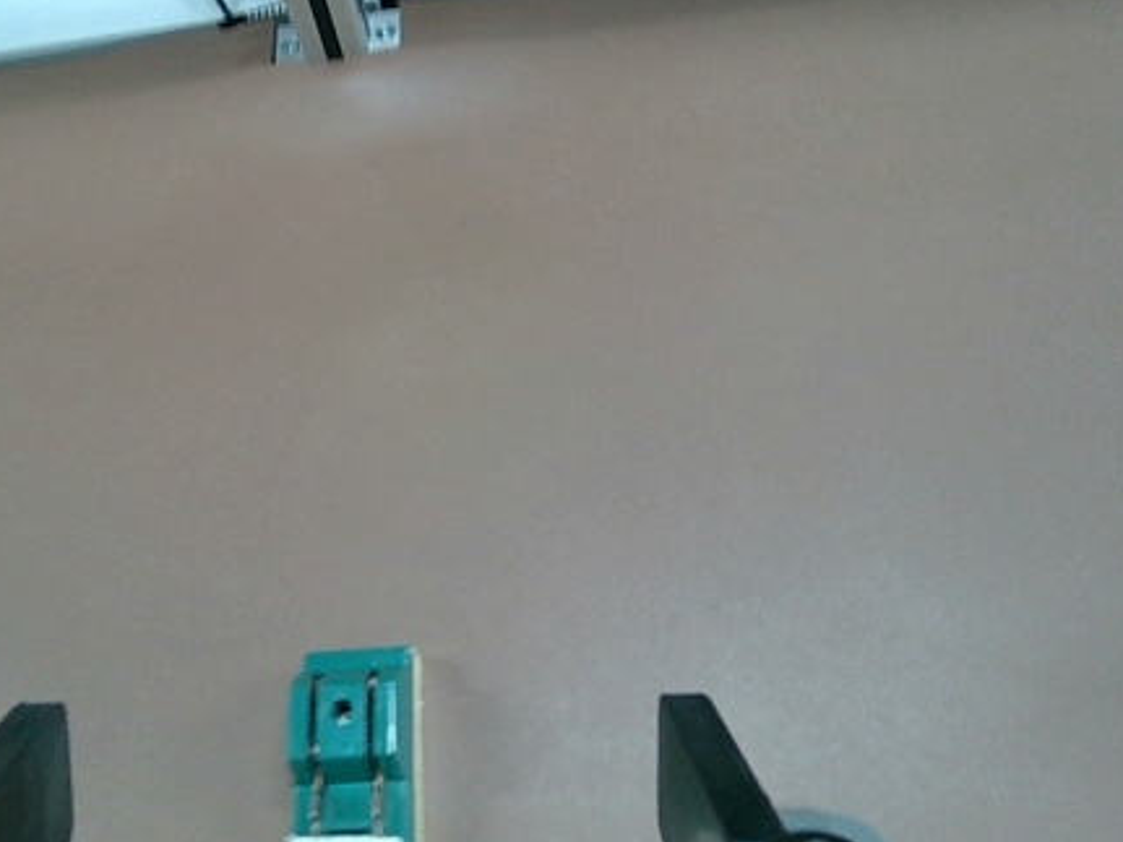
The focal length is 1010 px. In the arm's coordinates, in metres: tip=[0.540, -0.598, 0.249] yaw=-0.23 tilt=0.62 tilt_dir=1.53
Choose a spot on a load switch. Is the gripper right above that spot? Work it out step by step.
Load switch: at (355, 804)
Going straight down, the gripper lands at: (504, 830)
Offset right in the picture ≈ -0.051 m
Offset up in the picture ≈ 0.008 m
Picture right, in the arm's axes = (cos(yaw), sin(yaw)) = (cos(-0.23), sin(-0.23)) = (0.974, -0.228)
Picture up, in the arm's axes = (-sin(yaw), cos(yaw)) = (0.228, 0.974)
Move = offset right × picture right + offset up × picture up = -0.051 × (0.974, -0.228) + 0.008 × (0.228, 0.974) = (-0.048, 0.019) m
New position = tip + move = (0.540, -0.598) + (-0.048, 0.019) = (0.492, -0.579) m
Distance to move = √((-0.048)² + 0.019²) = 0.052 m
Lined up (within 0.02 m)? 0.052 ≥ 0.02, so no
